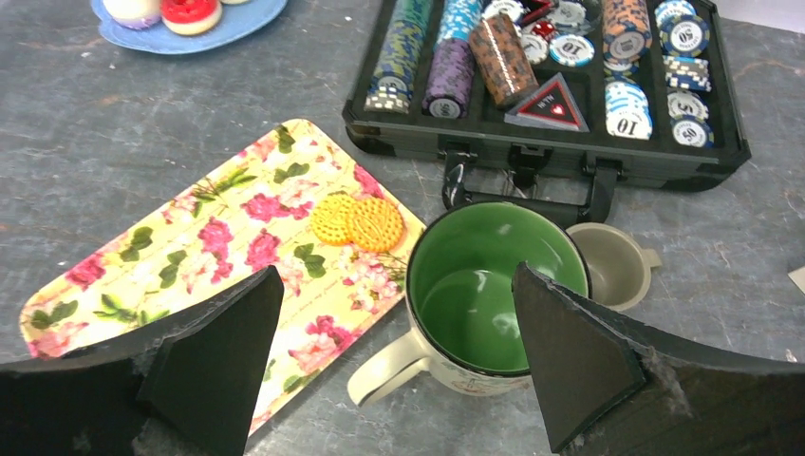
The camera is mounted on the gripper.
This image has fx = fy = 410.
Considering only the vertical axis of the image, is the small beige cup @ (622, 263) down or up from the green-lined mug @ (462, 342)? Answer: Up
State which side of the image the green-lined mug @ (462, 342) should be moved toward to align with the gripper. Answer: Left
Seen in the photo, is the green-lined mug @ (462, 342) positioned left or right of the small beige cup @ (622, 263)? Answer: Left
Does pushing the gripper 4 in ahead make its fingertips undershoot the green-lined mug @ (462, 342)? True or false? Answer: False
